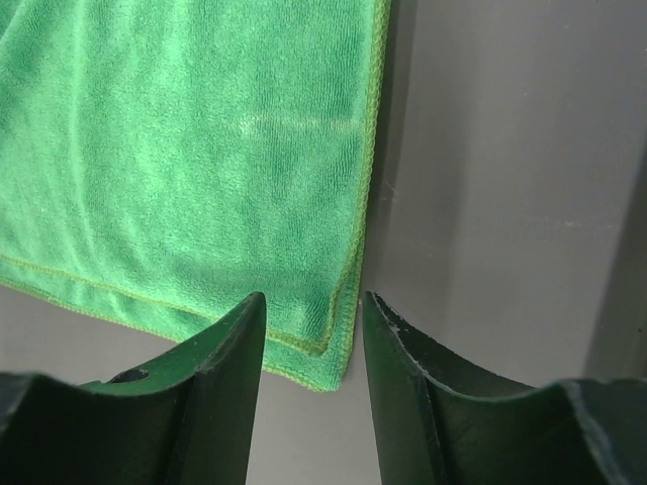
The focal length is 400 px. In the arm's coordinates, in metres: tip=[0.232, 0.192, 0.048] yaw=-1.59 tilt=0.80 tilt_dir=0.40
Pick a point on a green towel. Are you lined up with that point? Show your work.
Green towel: pixel (187, 140)
Spot straight below the gripper: (342, 279)
Gap right in the image ≈ -0.080 m
Gap up in the image ≈ 0.062 m
Image right, in the arm's axes = (cos(yaw), sin(yaw)) = (cos(-1.59), sin(-1.59)) = (-0.019, -1.000)
Image up, in the arm's axes = (-sin(yaw), cos(yaw)) = (1.000, -0.019)
Move = gap right × image right + gap up × image up = -0.080 × (-0.019, -1.000) + 0.062 × (1.000, -0.019) = (0.064, 0.079) m
Goal = tip + move = (0.232, 0.192) + (0.064, 0.079) = (0.296, 0.271) m
Distance to move = √(0.064² + 0.079²) = 0.102 m
Lined up (within 0.02 m)? 0.102 ≥ 0.02, so no
